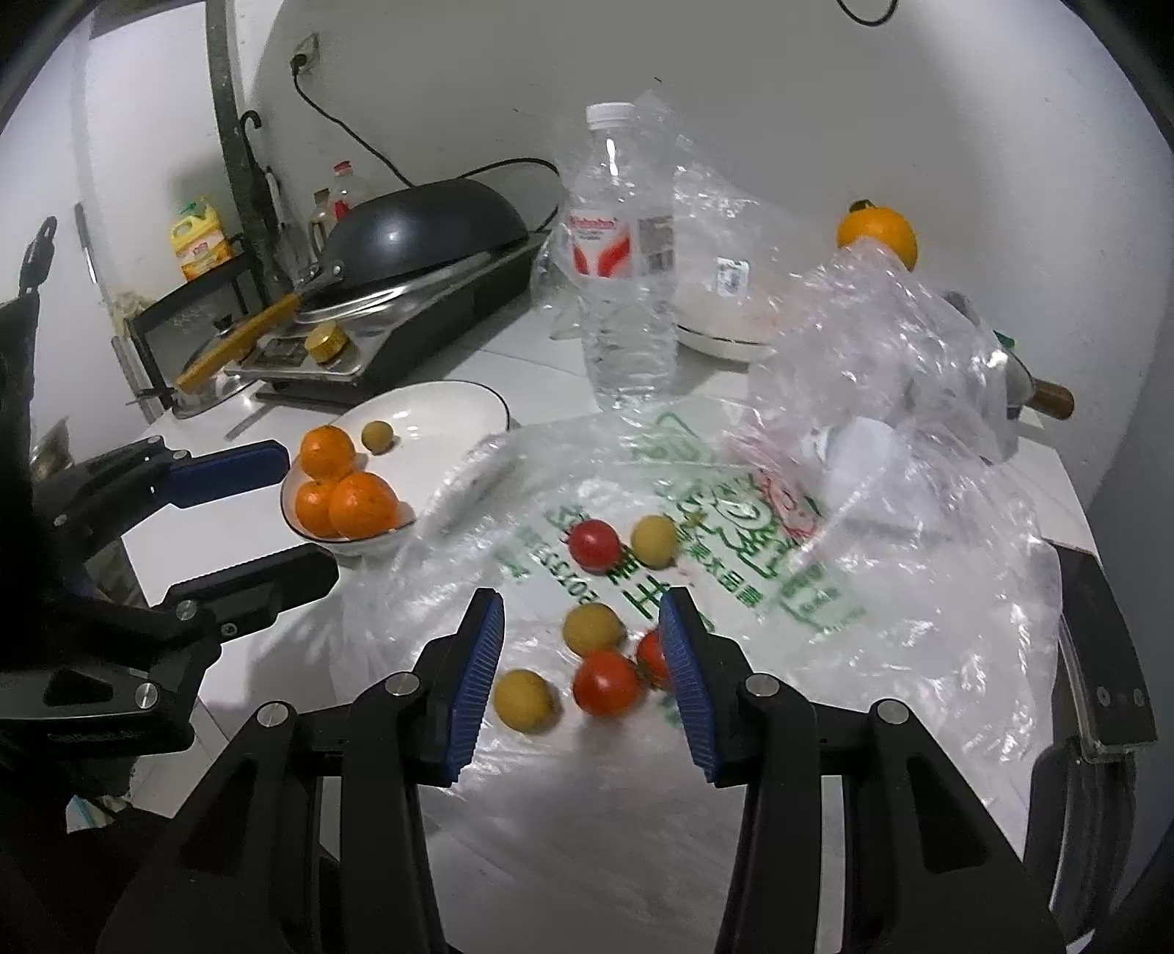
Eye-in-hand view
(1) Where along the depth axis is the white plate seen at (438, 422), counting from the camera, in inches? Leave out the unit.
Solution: 13.5
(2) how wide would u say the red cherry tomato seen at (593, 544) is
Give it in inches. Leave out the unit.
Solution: 1.0
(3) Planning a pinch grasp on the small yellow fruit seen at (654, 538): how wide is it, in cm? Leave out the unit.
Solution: 2.4
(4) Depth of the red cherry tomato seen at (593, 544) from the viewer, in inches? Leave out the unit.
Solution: 8.8
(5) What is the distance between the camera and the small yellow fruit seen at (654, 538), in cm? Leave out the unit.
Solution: 22.4
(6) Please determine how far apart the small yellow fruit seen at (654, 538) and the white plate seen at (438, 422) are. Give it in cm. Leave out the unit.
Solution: 20.6
